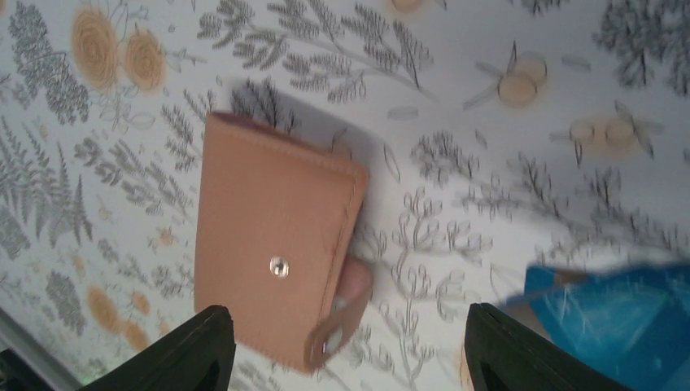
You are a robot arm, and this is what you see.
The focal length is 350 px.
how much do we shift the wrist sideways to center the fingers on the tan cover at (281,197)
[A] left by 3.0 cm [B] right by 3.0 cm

A

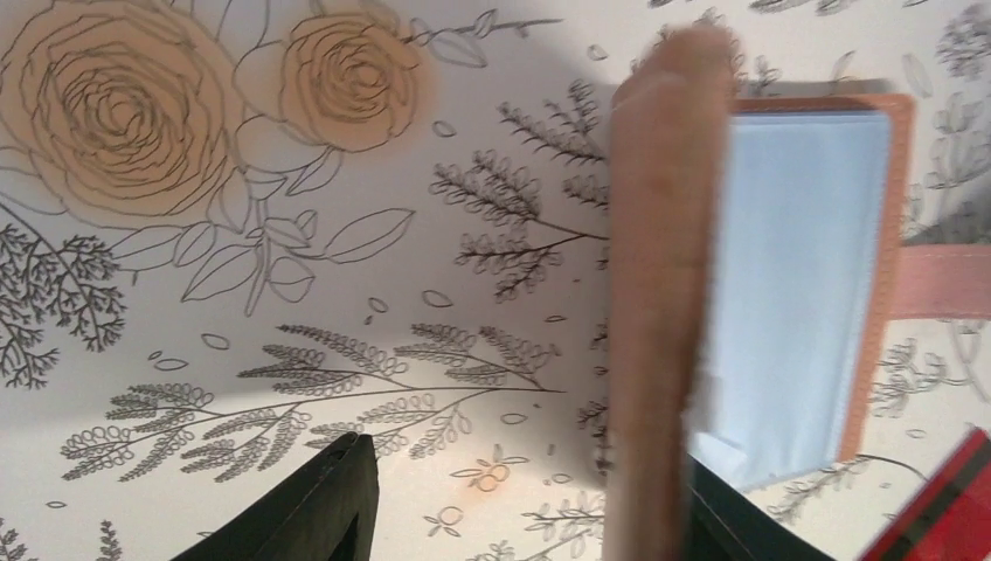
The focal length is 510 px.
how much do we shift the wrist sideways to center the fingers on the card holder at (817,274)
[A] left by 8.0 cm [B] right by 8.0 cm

B

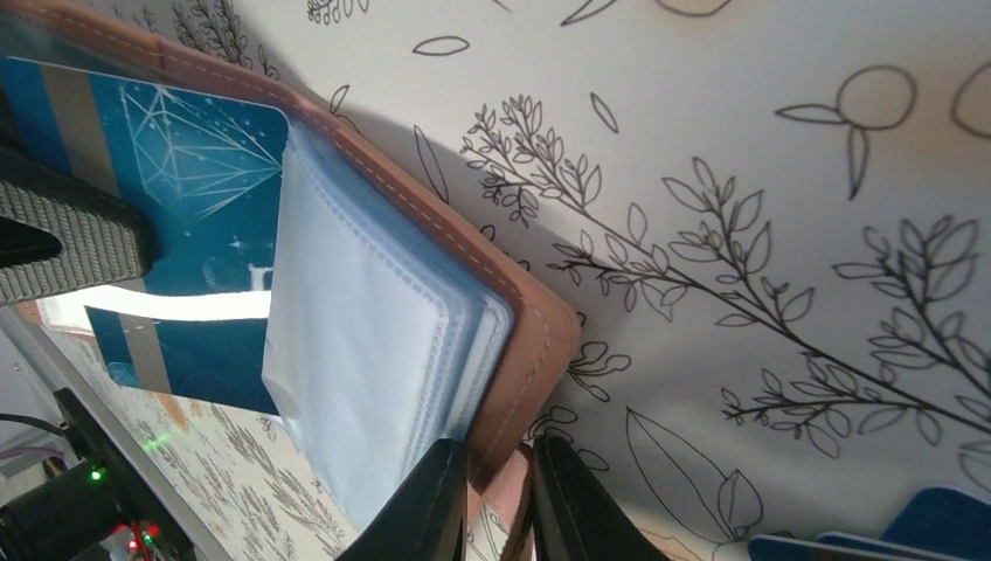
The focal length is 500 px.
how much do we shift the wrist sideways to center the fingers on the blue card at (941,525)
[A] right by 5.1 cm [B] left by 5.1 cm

A

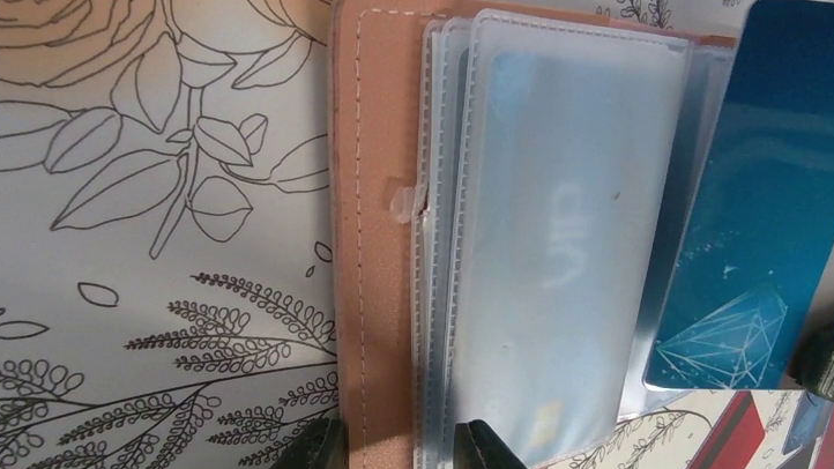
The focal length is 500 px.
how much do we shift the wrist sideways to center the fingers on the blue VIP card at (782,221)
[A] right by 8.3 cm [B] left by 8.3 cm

A

